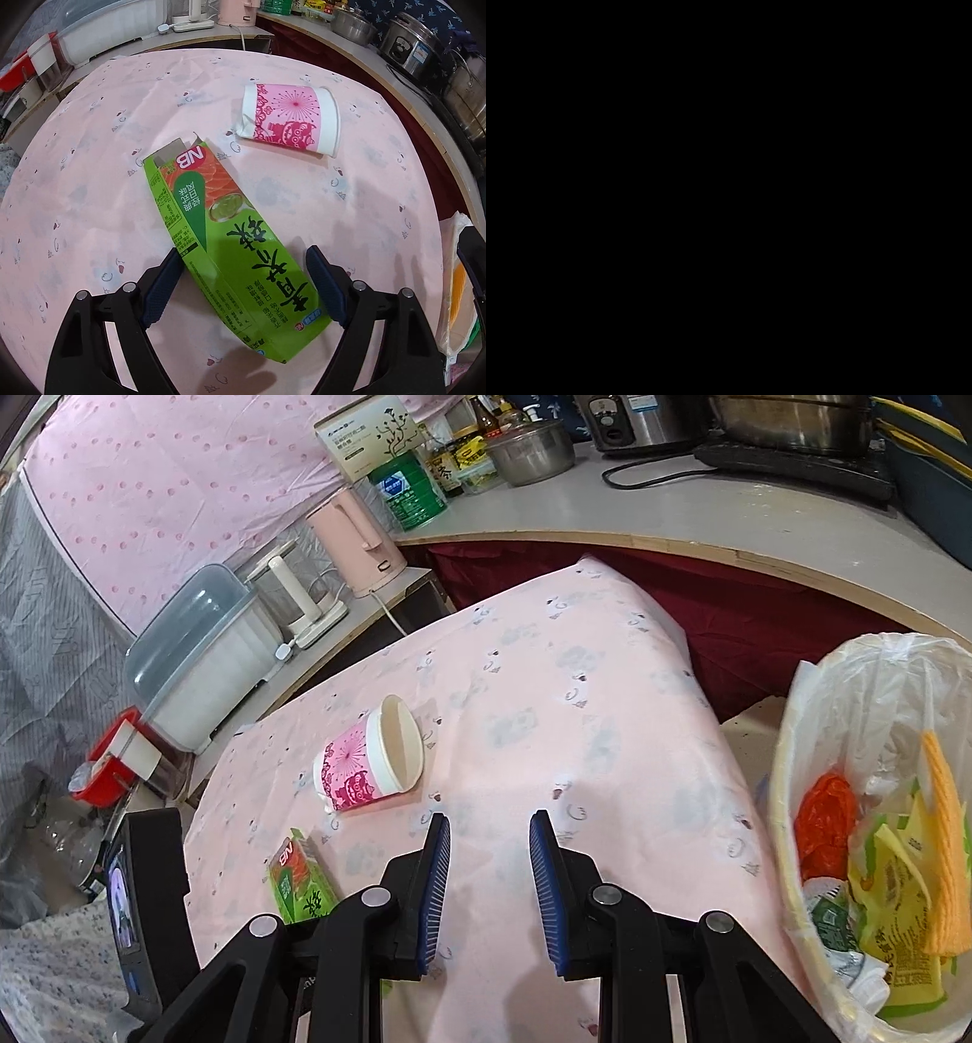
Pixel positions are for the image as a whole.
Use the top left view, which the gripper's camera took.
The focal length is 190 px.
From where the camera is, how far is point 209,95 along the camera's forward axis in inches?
7.59

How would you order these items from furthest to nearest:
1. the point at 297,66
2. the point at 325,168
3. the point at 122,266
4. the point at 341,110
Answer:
the point at 297,66 > the point at 341,110 > the point at 325,168 > the point at 122,266

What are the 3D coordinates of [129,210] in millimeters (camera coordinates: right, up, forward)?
(-88, -10, 124)

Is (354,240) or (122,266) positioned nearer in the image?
(122,266)

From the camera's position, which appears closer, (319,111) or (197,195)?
(197,195)

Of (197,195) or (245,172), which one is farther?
(245,172)

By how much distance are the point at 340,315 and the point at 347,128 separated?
7.96 inches

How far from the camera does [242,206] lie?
110mm

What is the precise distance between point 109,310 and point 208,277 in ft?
0.190

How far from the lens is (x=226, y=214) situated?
0.108 metres

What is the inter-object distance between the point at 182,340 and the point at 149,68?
36.4 centimetres

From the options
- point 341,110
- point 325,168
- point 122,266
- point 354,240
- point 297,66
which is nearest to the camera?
point 122,266

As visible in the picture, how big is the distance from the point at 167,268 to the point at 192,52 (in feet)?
1.158

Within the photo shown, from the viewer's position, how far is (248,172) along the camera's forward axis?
14.9cm

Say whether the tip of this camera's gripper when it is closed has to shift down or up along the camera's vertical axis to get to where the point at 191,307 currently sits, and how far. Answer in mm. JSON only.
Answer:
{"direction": "down", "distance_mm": 35}

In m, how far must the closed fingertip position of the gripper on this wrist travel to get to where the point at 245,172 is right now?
0.057

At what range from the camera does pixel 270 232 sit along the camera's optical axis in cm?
10.5

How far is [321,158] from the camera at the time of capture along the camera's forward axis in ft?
0.536

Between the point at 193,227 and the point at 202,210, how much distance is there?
0.039 feet

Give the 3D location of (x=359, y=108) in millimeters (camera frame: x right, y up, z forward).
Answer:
(171, 130, 215)

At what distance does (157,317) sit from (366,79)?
0.529m

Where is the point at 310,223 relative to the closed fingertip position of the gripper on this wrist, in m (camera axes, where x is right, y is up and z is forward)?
(0.050, 0.015, 0.002)

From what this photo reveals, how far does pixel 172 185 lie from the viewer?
0.118 meters

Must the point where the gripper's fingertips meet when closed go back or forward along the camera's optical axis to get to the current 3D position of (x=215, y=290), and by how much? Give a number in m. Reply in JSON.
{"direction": "back", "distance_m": 0.037}

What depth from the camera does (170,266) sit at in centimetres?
9.3

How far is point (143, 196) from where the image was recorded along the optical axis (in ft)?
0.427

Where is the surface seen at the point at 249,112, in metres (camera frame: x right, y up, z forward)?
(0.005, 0.069, 0.141)
